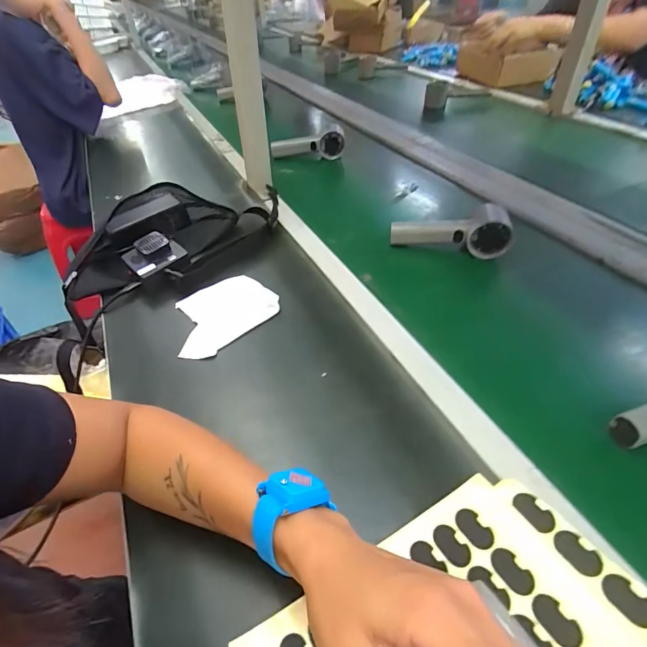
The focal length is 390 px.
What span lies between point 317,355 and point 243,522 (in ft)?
0.72

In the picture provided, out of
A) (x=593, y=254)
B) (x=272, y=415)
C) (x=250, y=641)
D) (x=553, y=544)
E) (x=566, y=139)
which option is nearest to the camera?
(x=250, y=641)

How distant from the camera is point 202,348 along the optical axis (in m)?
0.47

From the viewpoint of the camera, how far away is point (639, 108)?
970mm

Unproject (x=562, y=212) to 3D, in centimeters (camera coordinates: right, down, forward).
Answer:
(34.9, -16.4, 62.5)

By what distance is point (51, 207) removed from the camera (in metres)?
1.30

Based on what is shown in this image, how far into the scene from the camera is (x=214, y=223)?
2.077 feet

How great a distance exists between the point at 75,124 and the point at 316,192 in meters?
0.77

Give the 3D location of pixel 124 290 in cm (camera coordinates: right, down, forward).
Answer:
(-29.3, -4.7, 54.0)

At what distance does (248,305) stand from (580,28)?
99.4 cm

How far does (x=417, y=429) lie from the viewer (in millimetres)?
383

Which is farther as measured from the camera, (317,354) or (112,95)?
(112,95)

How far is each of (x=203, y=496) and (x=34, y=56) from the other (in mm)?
1243

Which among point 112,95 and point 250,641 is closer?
point 250,641

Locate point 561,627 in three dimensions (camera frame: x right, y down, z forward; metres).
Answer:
(0.148, 0.192, 0.265)

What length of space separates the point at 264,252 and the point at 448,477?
0.38m

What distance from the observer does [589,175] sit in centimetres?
92.0

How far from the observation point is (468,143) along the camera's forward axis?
103.8 centimetres

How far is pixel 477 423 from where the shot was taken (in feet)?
1.25

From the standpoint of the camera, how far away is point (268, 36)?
202.6 centimetres

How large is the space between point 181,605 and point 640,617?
0.31 metres

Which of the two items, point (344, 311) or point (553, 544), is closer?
point (553, 544)

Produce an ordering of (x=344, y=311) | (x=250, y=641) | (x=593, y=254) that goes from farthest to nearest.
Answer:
1. (x=593, y=254)
2. (x=344, y=311)
3. (x=250, y=641)
